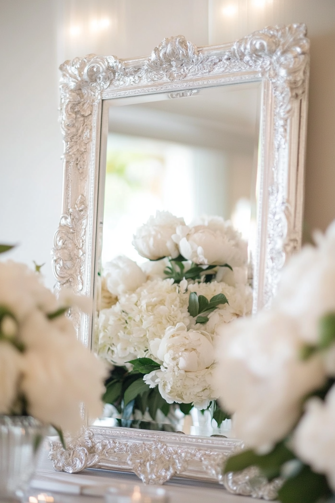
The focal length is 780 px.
what is distance between the ornate mirror at (x=180, y=172) and the mirror glass at (x=180, y=184)
=> 0.02 m
How far apart, point to point, are pixel (x=298, y=168) and the white peony at (x=264, y=376)?
=> 0.45 m
Does the mirror glass at (x=180, y=184) appear deeper in the image than the white peony at (x=264, y=376)? (yes/no)
=> Yes
Along the viewing direction, how far away is pixel (x=129, y=243)?
=> 1.35 m
Judging from the image, how far is pixel (x=89, y=87) from pixel (x=129, y=243)?
=> 0.29 m
